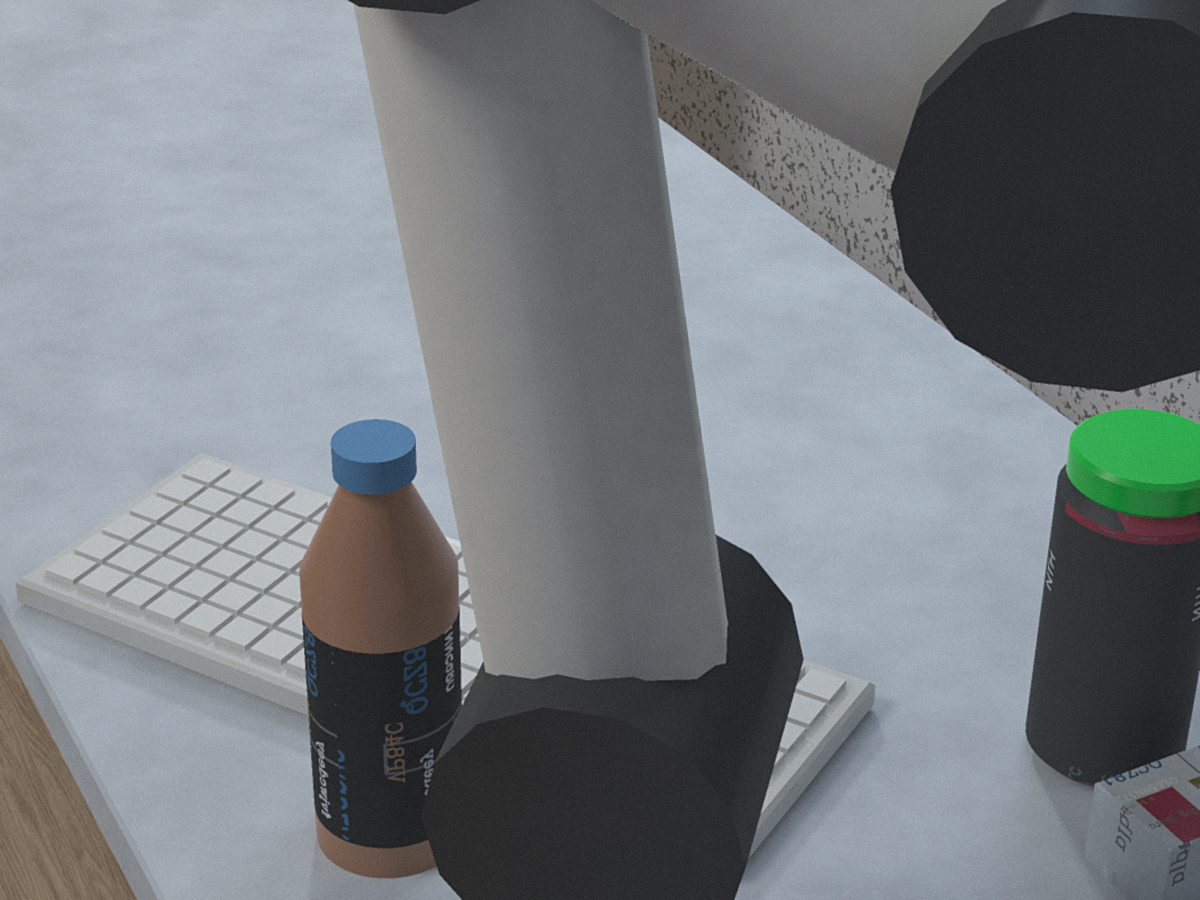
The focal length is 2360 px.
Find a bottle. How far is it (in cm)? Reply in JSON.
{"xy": [378, 654], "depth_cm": 84.7}
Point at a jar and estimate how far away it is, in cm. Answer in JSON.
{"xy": [1120, 598], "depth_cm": 89.8}
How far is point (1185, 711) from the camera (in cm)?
93.8
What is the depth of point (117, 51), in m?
1.619
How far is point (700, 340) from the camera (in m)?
1.273
